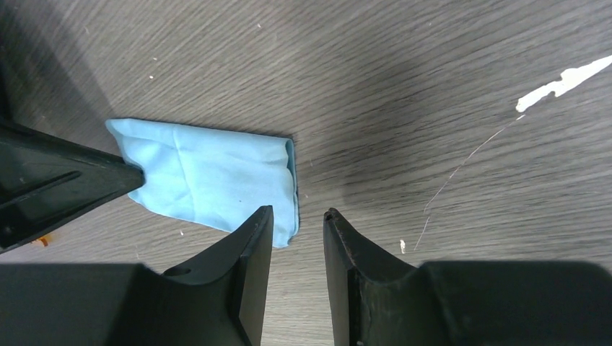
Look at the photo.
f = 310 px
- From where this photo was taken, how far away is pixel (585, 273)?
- about 3.3 cm
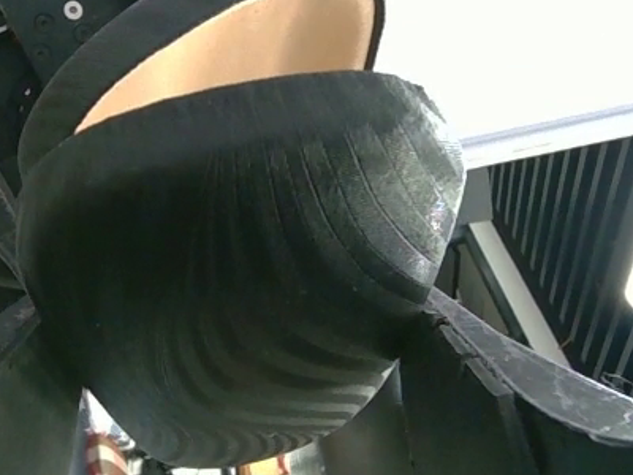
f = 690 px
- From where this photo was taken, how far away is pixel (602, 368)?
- about 365.3 cm
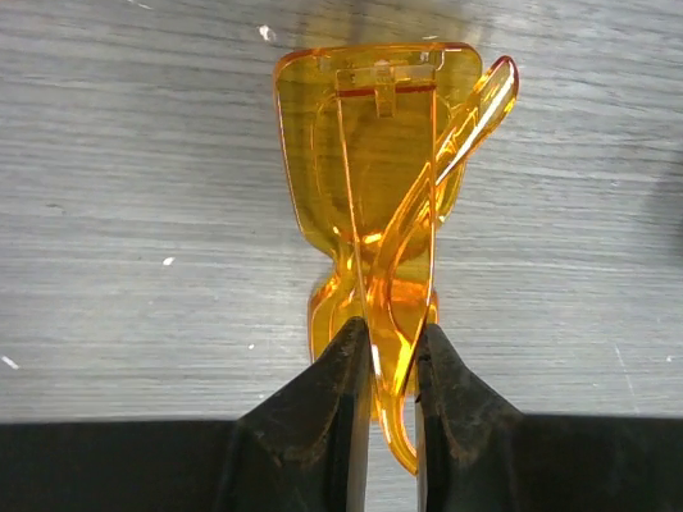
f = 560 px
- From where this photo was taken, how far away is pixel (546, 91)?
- about 13.6 cm
